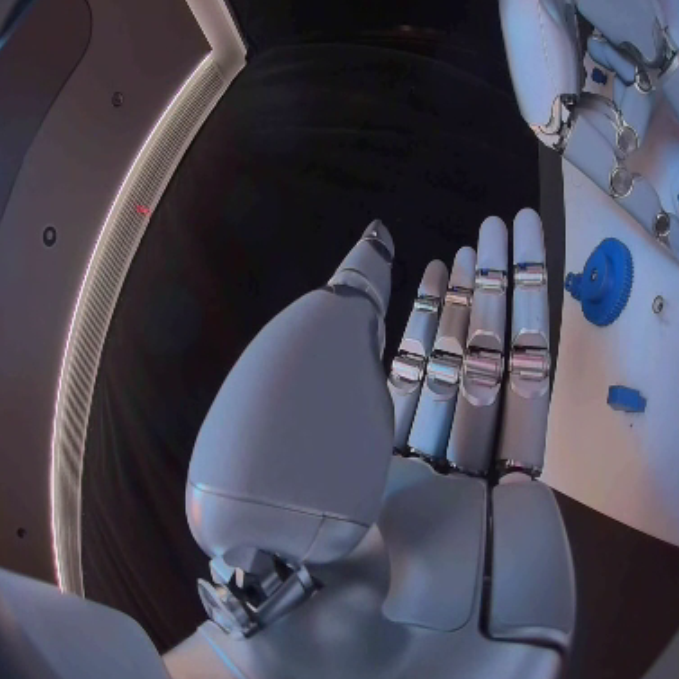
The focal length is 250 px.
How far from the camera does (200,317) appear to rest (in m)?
0.70

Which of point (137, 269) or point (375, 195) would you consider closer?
point (375, 195)

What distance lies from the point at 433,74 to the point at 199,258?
39.98 inches

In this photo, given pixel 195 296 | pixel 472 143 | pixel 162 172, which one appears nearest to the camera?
pixel 472 143

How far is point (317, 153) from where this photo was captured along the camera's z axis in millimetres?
716

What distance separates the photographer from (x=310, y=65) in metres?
0.89

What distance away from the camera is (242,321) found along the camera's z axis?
25.50 inches

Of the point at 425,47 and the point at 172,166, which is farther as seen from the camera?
the point at 172,166

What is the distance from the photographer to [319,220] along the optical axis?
2.126ft

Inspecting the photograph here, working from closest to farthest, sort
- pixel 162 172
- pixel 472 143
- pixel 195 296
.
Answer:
pixel 472 143
pixel 195 296
pixel 162 172

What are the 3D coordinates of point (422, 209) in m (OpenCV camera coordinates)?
(0.209, -0.262, 0.562)

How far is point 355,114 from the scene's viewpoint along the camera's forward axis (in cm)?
71.4

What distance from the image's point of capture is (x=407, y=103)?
656 millimetres

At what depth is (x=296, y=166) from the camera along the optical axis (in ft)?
2.40

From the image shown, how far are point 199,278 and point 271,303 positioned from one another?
32.4 cm

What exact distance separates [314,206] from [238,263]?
0.879 feet

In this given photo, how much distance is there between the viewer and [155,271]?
842mm

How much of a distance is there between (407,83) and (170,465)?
130.4 centimetres

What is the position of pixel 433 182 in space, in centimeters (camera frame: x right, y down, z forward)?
(24.8, -33.4, 56.9)

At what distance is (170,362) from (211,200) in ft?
1.67

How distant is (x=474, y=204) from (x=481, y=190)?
0.05 metres

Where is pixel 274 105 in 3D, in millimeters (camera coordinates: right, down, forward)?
(-309, -832, 881)
